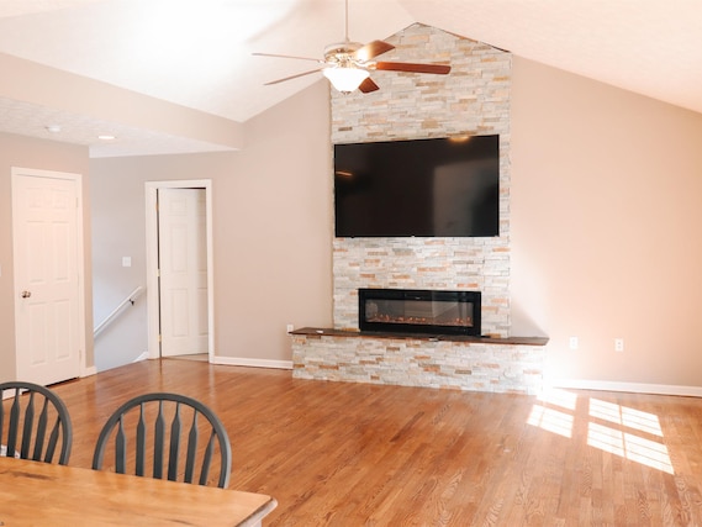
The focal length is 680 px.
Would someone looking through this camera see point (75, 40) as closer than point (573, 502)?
No

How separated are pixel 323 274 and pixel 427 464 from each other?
3366 mm

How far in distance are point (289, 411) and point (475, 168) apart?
9.67ft

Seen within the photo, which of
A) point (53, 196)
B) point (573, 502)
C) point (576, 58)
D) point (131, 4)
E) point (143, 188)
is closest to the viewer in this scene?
point (573, 502)

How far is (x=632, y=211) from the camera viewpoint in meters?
6.30

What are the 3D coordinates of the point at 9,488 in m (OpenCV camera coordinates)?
(-1.02, 0.67, 2.01)

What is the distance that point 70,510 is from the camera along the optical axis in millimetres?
1852

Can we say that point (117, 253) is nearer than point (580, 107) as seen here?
No

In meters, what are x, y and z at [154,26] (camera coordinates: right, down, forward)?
(-1.46, -1.76, 5.02)

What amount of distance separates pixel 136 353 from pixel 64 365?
155 centimetres

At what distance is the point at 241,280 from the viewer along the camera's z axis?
25.7 ft

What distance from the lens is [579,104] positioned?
6385 millimetres

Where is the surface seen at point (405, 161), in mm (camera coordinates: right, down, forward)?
(553, -1043, 6911)

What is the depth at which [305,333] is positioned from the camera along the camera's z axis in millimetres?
7094

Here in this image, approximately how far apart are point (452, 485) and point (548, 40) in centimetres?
361

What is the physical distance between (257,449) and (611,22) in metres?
3.77

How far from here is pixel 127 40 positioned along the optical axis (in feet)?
16.6

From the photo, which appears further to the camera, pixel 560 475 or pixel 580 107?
pixel 580 107

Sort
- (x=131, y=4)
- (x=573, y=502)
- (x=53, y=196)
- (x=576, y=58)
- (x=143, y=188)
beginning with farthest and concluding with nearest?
(x=143, y=188)
(x=53, y=196)
(x=576, y=58)
(x=131, y=4)
(x=573, y=502)

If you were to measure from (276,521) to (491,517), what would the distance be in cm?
112

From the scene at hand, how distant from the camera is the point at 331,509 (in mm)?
3704

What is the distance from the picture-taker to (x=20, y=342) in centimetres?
641

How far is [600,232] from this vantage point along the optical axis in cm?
639
